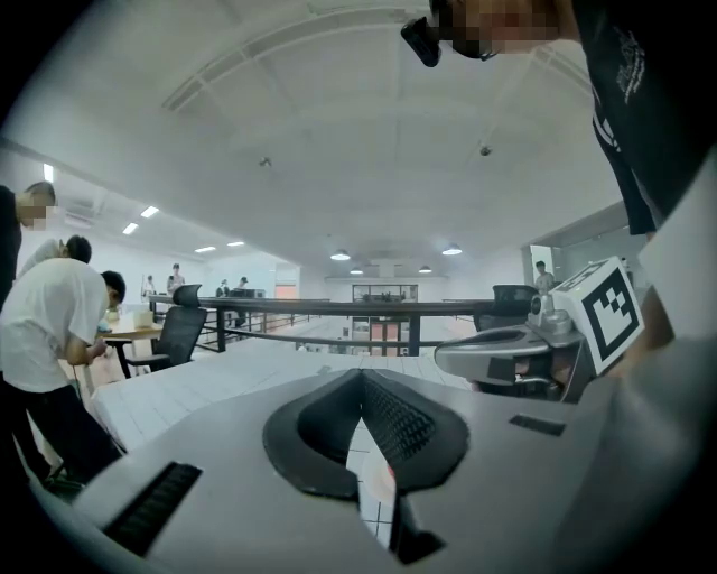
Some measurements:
Q1. The point at [461, 141] is less than 0.88m from camera, true?
[A] Yes
[B] No
A1. [B]

Q2. The point at [323, 212] — depth?
[A] 10.83m
[B] 4.24m
[C] 6.78m
[D] 17.30m
A2. [B]

Q3. What depth would a depth sensor at the camera report for the point at [233, 322]?
[A] 1.87m
[B] 1.17m
[C] 0.74m
[D] 2.97m
A3. [D]

Q4. Let me know the depth of the point at [495, 188].
[A] 1.60m
[B] 2.92m
A4. [B]

Q5. Which one is closer to the lens, the point at [338, 131] or the point at [378, 361], in this image?
[A] the point at [338, 131]
[B] the point at [378, 361]
A5. [B]

Q6. How far back from the lens is the point at [310, 355]?
[A] 1.41m
[B] 4.49m
[C] 2.51m
[D] 0.79m
A6. [D]

Q7. How far is the point at [338, 131] from the point at [310, 355]?
[A] 0.73m
[B] 3.05m
[C] 6.24m
[D] 1.49m
A7. [B]

Q8. What's the spatial distance between the point at [323, 212] and the point at [461, 141]?
[A] 1.97m
[B] 3.49m
A8. [B]

